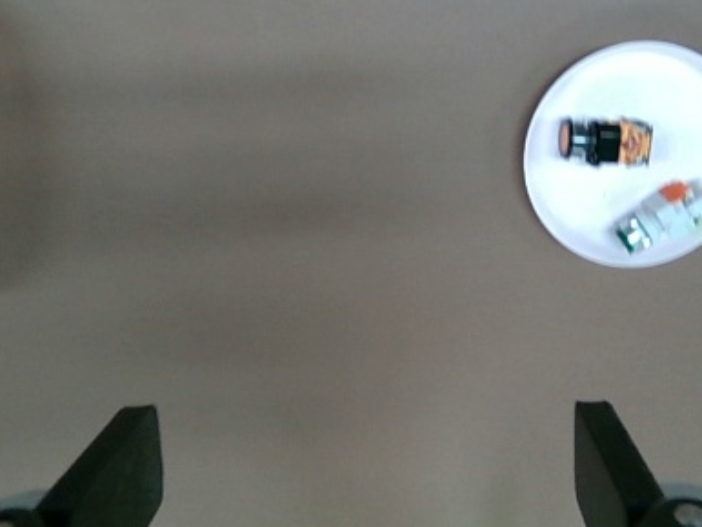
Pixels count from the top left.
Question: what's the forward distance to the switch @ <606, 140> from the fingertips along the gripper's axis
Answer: The gripper's remaining advance to be level with the switch @ <606, 140> is 0.389 metres.

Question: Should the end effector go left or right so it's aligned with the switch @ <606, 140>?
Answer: Relative to my fingers, the switch @ <606, 140> is on my right.

